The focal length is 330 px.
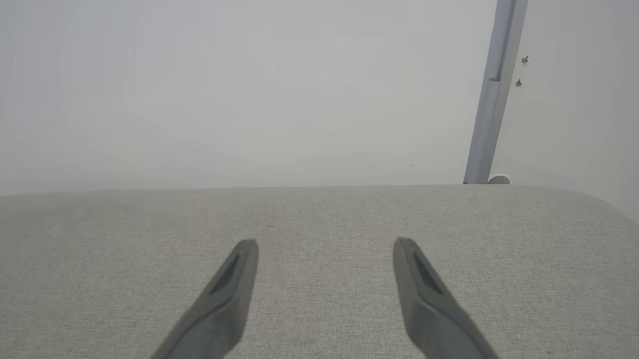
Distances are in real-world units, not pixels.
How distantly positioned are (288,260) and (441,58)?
15.51 inches

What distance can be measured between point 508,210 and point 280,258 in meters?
0.263

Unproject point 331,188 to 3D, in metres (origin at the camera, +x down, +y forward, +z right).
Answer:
(0.013, 0.442, 0.016)

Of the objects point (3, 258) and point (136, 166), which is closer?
point (3, 258)

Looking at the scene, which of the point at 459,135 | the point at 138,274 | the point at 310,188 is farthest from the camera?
the point at 459,135

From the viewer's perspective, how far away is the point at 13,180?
2.201 feet

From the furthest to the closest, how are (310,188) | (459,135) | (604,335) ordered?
(459,135)
(310,188)
(604,335)

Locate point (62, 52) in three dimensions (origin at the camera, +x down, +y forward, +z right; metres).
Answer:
(-0.211, 0.539, -0.425)

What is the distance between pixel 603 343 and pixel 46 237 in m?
0.555

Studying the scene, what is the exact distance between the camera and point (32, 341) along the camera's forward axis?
0.254m

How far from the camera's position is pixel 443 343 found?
71 millimetres

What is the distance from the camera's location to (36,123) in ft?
1.987

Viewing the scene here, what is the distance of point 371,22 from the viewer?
1.630 feet

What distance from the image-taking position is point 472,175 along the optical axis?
0.656 m

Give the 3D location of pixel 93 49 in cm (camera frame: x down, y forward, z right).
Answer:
(-21.2, 53.4, -36.7)

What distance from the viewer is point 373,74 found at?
1.753ft

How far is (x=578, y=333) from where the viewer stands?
23.8 centimetres

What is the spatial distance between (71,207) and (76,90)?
0.794 ft

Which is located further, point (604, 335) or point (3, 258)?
point (3, 258)

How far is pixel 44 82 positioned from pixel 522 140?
0.882 meters

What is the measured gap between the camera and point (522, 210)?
0.376 metres

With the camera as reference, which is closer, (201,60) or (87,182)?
(201,60)

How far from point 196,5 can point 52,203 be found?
35.8 cm
